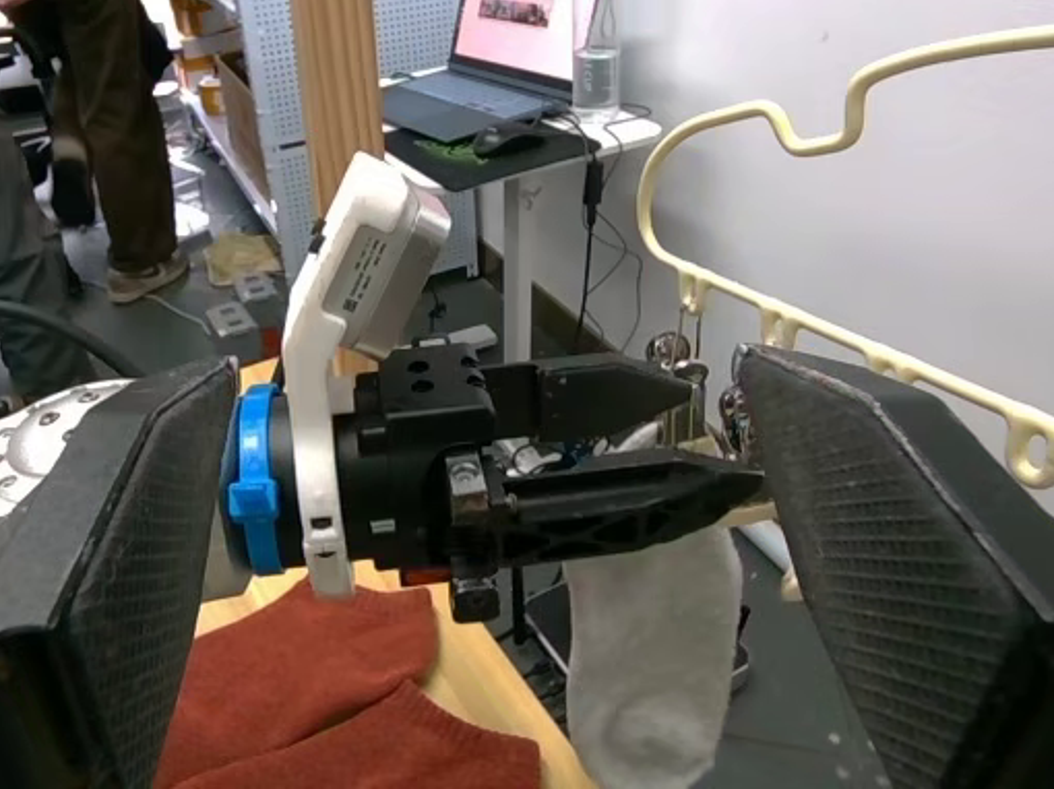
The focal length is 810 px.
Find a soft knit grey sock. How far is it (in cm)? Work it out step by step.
Location: (654, 614)
Edges: (570, 660), (732, 658)
Size in the image = √((732 - 570)² + (660 - 658)²) = 162 px
True size ≈ 4.6 cm
Distance from the camera = focal length × true size / size in the image = 810 × 4.6 / 162 = 23.0 cm
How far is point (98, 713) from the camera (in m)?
0.065
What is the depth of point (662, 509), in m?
0.191
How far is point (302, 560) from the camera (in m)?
0.210
